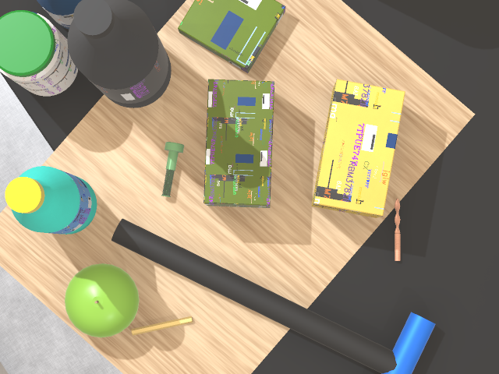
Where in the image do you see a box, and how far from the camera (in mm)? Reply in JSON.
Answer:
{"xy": [358, 149], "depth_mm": 1194}

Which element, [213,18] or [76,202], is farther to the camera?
[213,18]

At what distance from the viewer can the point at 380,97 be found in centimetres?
119.7

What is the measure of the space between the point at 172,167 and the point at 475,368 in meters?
0.363

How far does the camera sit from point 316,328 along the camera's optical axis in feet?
4.069

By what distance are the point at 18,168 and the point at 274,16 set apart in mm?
987

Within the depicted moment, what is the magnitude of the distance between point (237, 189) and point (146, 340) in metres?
0.191

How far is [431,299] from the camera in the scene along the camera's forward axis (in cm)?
126.5

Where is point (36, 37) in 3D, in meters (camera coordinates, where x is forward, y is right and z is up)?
(1.141, -0.192, 0.135)

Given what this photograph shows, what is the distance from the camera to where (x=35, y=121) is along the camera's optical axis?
128.0 cm

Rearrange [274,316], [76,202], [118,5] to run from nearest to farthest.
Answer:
[118,5], [76,202], [274,316]

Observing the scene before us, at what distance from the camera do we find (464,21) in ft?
4.195

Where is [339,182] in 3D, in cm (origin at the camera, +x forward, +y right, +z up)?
(119.3, 8.5, 0.4)

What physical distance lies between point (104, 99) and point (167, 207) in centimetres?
12.7

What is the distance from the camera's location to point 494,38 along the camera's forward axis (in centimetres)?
127.7

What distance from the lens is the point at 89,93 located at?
1281 millimetres

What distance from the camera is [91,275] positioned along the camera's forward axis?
3.982 ft

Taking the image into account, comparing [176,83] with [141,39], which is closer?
[141,39]
